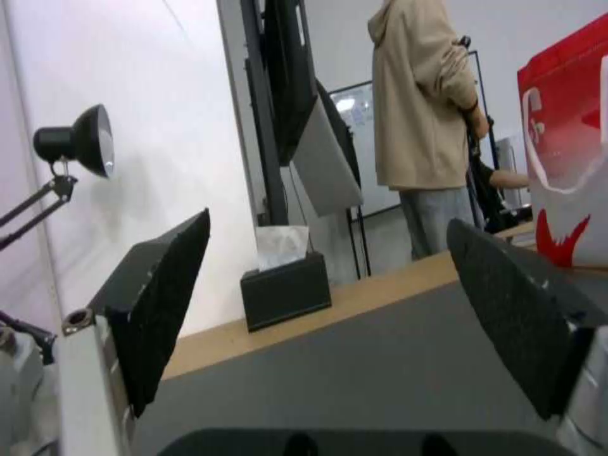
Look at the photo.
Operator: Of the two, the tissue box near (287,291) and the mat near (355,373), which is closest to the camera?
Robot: the mat
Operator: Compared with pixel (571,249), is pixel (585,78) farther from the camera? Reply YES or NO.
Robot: NO
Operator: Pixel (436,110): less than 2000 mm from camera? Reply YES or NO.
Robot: YES
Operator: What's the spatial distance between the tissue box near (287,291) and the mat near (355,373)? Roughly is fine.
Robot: 319 mm
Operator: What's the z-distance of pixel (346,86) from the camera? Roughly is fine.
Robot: 3123 mm
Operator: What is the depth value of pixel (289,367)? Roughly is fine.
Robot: 469 mm
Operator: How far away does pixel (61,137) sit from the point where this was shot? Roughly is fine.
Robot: 647 mm
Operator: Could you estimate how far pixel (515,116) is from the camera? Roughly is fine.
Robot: 3259 mm
